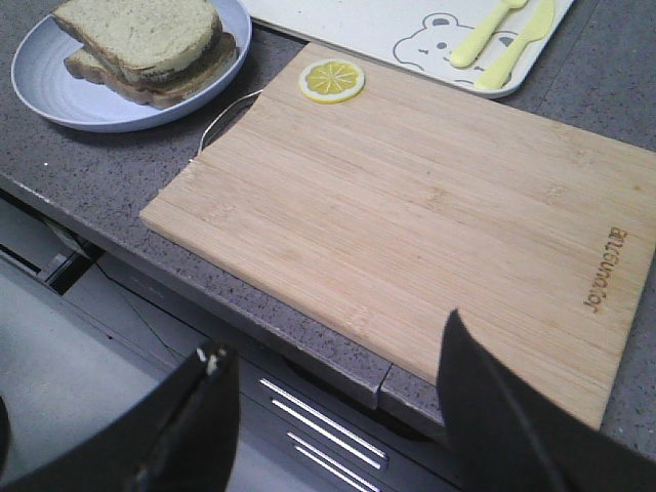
What depth would a depth sensor at the camera report for the spot at pixel (652, 290)? In cm, please. Digits only.
33.2
Using depth, how far is the spot at pixel (603, 393) from the spot at pixel (217, 198)? In cm, please. Digits only.
27.9
Can you measure the spot at pixel (652, 290) to the spot at pixel (456, 345)? In cm, please. Digits only.
29.6
Is the spot at pixel (603, 393) nearer the camera than the spot at pixel (109, 375) is? Yes or no?
Yes.
dist the spot at pixel (596, 239) to the spot at pixel (614, 277)? In cm, please. Digits only.
2.9
What is the distance between the camera and the spot at pixel (614, 277)? In cm, please. Digits only.
32.2
What's the z-distance of the spot at pixel (456, 345) from the camera? In cm, please. Digits only.
10.3
